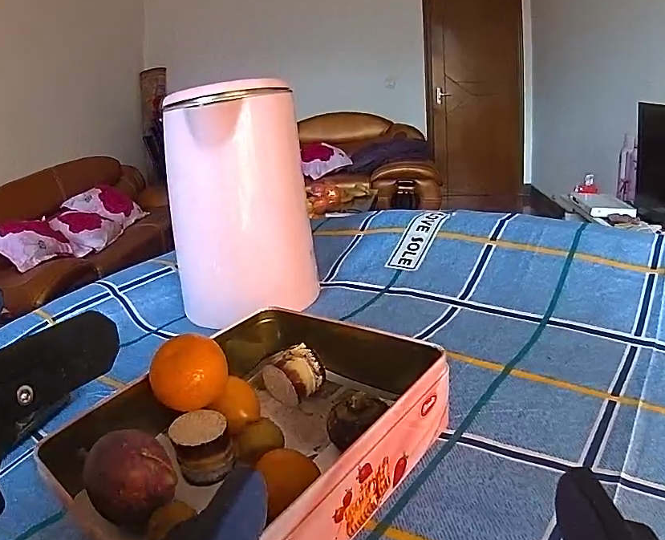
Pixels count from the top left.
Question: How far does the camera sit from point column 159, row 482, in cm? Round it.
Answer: around 21 cm

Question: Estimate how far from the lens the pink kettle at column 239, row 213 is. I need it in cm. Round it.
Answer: around 42 cm

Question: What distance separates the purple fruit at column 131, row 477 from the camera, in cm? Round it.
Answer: around 20 cm

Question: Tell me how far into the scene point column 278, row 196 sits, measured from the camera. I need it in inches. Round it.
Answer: around 17 in

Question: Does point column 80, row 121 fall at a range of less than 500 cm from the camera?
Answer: yes

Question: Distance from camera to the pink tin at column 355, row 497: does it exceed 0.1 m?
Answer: yes

